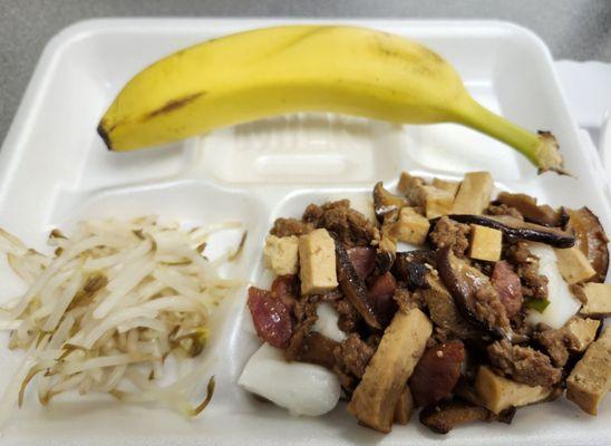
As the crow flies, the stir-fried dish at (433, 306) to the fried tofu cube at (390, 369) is 2.4 cm.
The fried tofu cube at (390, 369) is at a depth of 20.1 cm.
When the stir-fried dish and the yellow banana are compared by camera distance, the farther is the yellow banana.
